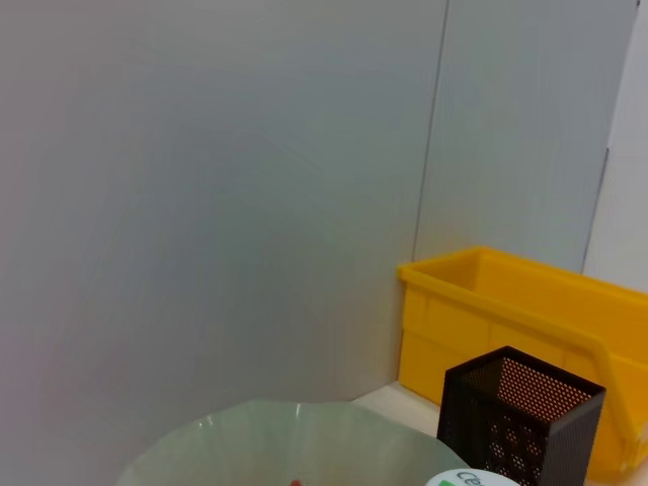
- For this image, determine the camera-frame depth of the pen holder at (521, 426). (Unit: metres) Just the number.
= 0.35
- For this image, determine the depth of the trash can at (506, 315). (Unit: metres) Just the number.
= 0.48
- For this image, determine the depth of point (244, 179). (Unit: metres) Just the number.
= 0.40
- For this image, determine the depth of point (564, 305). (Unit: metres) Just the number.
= 0.58
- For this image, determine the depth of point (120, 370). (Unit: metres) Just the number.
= 0.38
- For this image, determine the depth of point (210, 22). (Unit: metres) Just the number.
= 0.36
